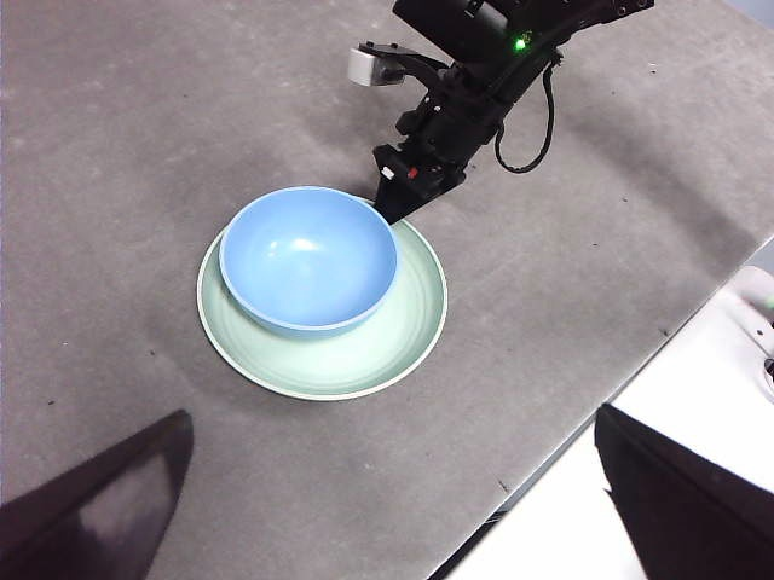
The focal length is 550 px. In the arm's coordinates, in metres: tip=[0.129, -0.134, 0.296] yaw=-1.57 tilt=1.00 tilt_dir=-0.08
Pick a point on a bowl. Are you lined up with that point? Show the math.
Bowl: at (308, 257)
Going straight down, the gripper lands: below the image
Error right in the image ≈ -0.047 m
Error up in the image ≈ 0.261 m
Image right, in the arm's axes = (cos(yaw), sin(yaw)) = (cos(-1.57), sin(-1.57)) = (0.001, -1.000)
Image up, in the arm's axes = (-sin(yaw), cos(yaw)) = (1.000, 0.001)
Move = error right * image right + error up * image up = -0.047 * (0.001, -1.000) + 0.261 * (1.000, 0.001) = (0.261, 0.047) m
Target = tip + move = (0.129, -0.134) + (0.261, 0.047) = (0.390, -0.087) m
Length of the move = sqrt(0.261^2 + 0.047^2) = 0.265 m
Lined up (within 0.02 m)? 0.265 >= 0.02, so no
